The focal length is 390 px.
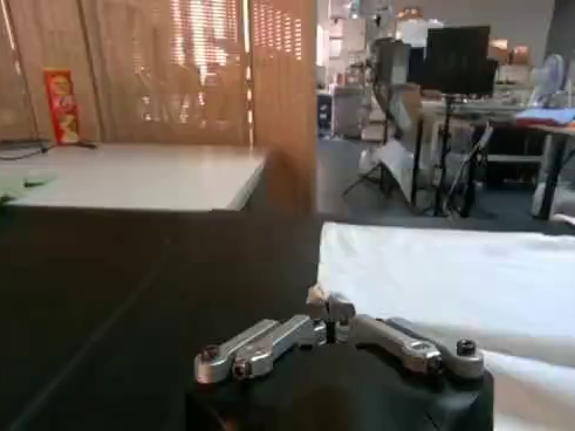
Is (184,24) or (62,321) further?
(184,24)

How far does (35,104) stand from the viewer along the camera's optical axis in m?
1.297

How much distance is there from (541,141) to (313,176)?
365.9cm

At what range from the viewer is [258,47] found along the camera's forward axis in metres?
1.099

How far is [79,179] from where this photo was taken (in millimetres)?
788

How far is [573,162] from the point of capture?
9.497ft

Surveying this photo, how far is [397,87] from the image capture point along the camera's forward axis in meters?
2.966

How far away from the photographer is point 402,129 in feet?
12.761

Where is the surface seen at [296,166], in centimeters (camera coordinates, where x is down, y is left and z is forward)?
(-13.3, -2.7, 106.3)

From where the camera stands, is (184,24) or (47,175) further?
(184,24)

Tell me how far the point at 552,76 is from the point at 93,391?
4.443 meters

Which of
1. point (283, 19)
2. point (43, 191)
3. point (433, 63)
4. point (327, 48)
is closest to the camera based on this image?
point (43, 191)

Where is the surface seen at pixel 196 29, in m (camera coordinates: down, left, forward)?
(-0.549, 0.269, 1.155)

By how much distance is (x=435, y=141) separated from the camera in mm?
3399

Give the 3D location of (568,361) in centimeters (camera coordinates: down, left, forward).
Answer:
(11.0, -21.2, 27.8)

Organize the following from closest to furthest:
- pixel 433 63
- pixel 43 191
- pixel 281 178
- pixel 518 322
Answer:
1. pixel 518 322
2. pixel 43 191
3. pixel 281 178
4. pixel 433 63

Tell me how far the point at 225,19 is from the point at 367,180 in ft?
9.845

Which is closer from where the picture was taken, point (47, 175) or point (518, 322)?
point (518, 322)

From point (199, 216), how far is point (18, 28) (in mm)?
1113

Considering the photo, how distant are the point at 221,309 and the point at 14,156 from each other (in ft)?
3.058

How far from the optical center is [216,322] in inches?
13.34

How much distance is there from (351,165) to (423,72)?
7.939 ft

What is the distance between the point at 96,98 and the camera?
127.1 cm
